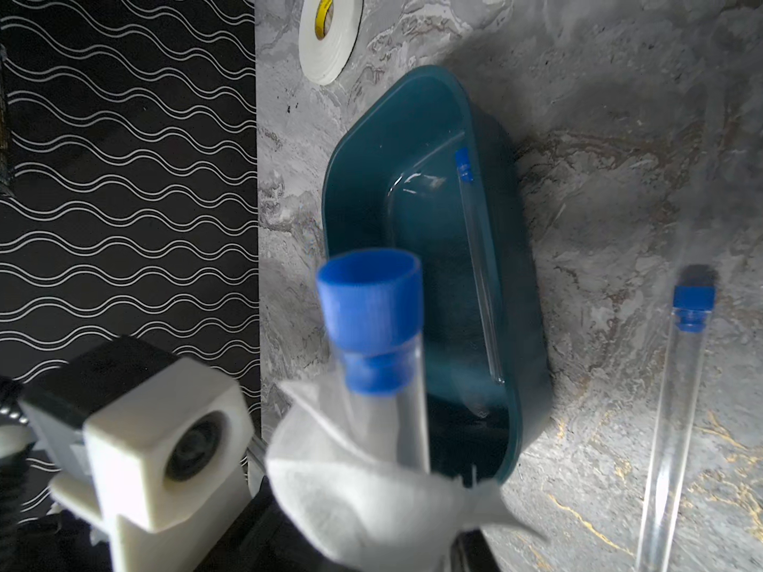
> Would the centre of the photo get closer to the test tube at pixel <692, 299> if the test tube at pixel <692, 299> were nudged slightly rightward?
no
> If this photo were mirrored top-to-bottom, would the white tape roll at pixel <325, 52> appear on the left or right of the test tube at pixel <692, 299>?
left
